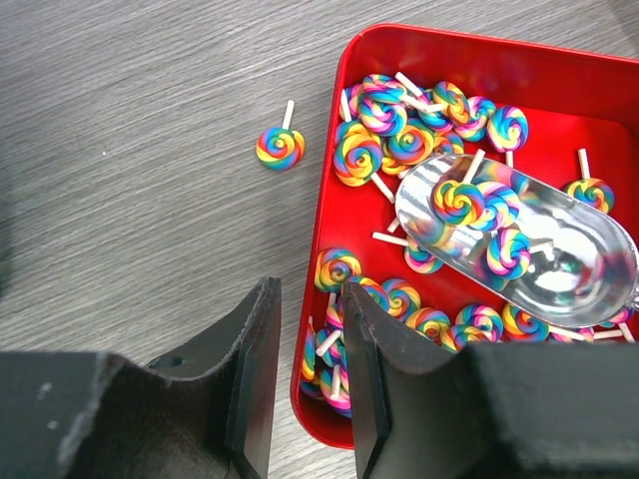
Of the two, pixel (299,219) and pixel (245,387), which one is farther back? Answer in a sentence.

Ranking pixel (299,219) and pixel (245,387) by depth, the farther comes out as pixel (299,219).

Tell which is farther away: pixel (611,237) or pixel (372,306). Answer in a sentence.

Measured from the camera, the farther of pixel (611,237) and pixel (372,306) is pixel (611,237).

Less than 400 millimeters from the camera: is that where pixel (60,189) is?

yes

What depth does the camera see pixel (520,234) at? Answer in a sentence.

The image puts pixel (520,234) at a depth of 198 millimeters.

